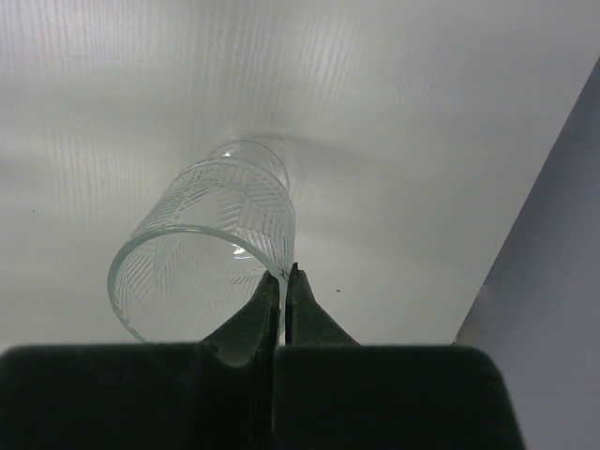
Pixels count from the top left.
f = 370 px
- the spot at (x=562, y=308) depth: 0.271 metres.
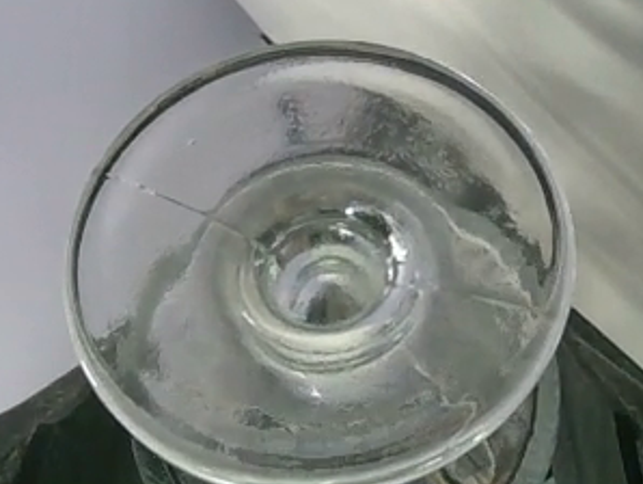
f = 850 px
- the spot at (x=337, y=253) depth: 0.128 metres.
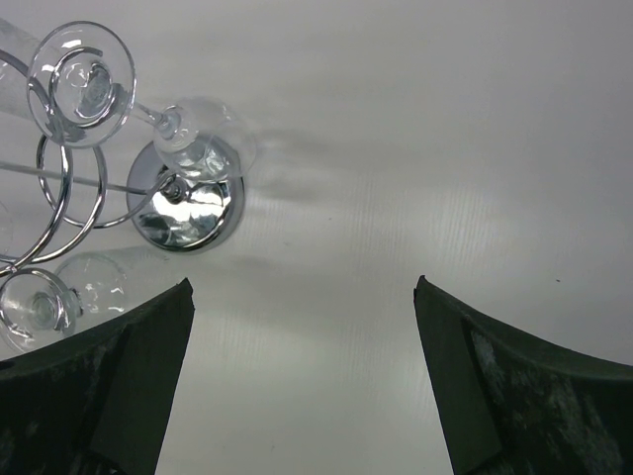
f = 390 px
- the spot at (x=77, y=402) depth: 0.078 metres.
